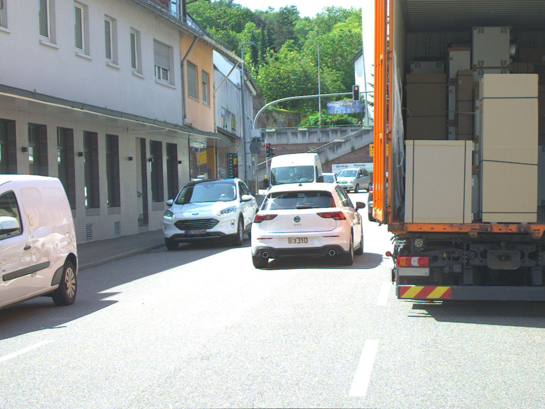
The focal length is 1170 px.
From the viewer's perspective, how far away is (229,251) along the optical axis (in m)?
26.3

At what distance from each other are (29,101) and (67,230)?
26.2ft

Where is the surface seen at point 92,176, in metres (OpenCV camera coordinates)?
(-4.55, -0.70, 29.46)

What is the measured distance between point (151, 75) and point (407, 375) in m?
26.7

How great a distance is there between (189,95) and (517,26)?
22.2 meters

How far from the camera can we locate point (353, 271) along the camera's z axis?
62.8ft

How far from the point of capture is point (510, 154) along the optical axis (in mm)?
12611

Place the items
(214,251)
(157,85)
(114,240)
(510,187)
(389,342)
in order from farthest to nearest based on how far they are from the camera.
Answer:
(157,85)
(114,240)
(214,251)
(510,187)
(389,342)

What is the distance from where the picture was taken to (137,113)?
3363 centimetres

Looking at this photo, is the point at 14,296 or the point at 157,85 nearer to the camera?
the point at 14,296

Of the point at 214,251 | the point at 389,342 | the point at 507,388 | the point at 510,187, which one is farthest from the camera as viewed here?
the point at 214,251

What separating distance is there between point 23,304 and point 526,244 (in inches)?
232

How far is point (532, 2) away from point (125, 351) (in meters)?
7.92

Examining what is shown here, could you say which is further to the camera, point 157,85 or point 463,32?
point 157,85

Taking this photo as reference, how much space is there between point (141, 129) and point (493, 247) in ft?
71.3

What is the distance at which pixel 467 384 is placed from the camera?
8816mm

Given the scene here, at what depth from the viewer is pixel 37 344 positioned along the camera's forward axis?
11.8 metres

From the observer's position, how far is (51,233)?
14.8m

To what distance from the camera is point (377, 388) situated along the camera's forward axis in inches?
346

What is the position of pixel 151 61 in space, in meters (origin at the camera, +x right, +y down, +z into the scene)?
(-3.68, -4.32, 35.52)

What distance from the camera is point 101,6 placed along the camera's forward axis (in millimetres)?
30738

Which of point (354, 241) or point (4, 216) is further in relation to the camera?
point (354, 241)

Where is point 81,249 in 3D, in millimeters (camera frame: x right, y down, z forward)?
(-2596, 610, 15917)
